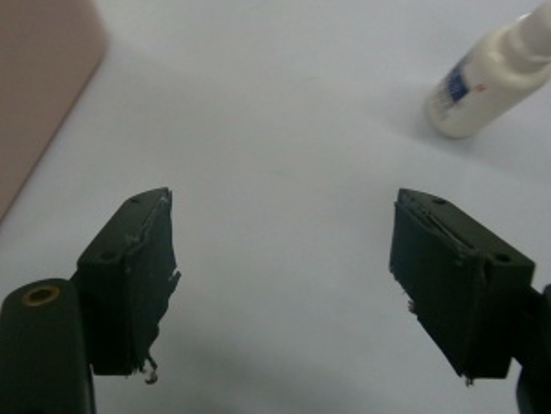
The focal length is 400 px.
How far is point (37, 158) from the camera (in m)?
0.19
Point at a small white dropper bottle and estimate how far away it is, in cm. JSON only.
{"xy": [507, 63], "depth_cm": 15.2}
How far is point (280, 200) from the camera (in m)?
0.19
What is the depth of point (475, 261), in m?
0.07
